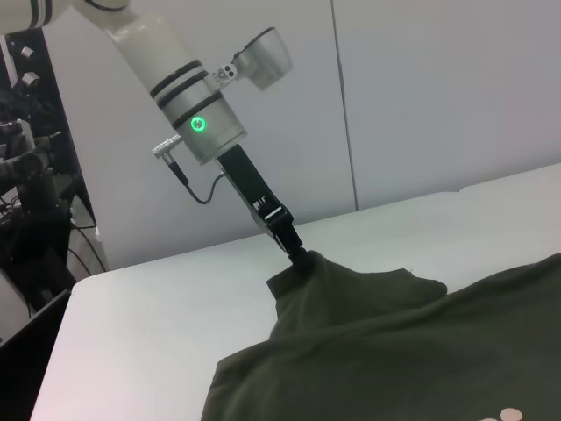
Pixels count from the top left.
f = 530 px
<question>Tell me how far into the scene the pale wall at (438, 88) sits, measured from the camera. Reply in plain English.</question>
<answer>Depth: 846 mm.</answer>
<question>I'd like the distance from the camera to pixel (409, 197). Reply in plain English.</question>
<answer>Pixel (409, 197) sits about 884 mm away.</answer>
<question>Could you figure out which of pixel (415, 210) and pixel (181, 329) is farther away? Reply in plain English.</question>
<answer>I think pixel (415, 210).</answer>
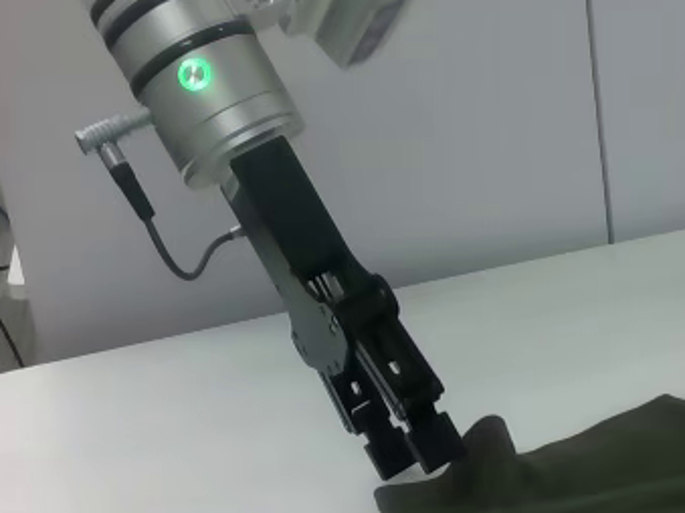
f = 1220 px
<question>Tell me how far into the scene pixel (447, 35) sits, measured from the camera. Reply in plain English.</question>
<answer>Depth: 816 mm.</answer>
<question>I'd like the distance from the camera to pixel (382, 324). Reply in plain English.</question>
<answer>Pixel (382, 324) sits about 487 mm away.</answer>
<question>Could you figure out which of pixel (540, 158) and pixel (395, 471) is farther away? Reply in plain English.</question>
<answer>I think pixel (540, 158).</answer>
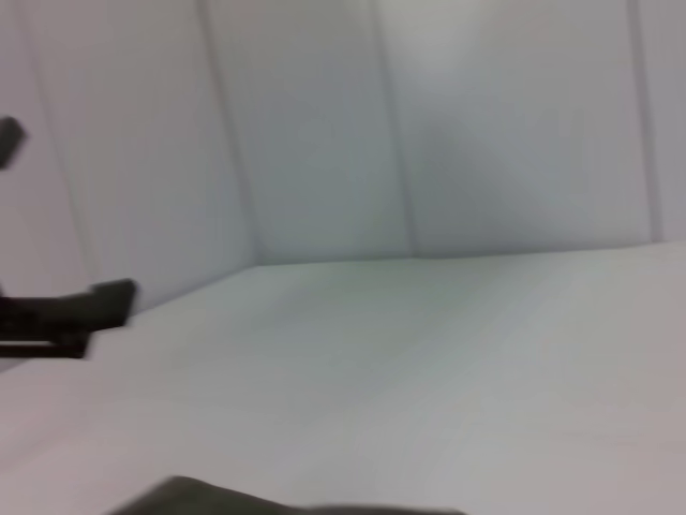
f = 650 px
<question>Tell me how far into the scene the shirt at (268, 500) sits, measured from the camera. Reply in plain English.</question>
<answer>Depth: 458 mm.</answer>
<question>I'd like the distance from the camera to pixel (465, 409). Reply in plain English.</question>
<answer>Pixel (465, 409) sits about 545 mm away.</answer>
<question>Could you figure out which of pixel (219, 415) and pixel (458, 155) is farther away? Reply in plain English.</question>
<answer>I think pixel (458, 155).</answer>
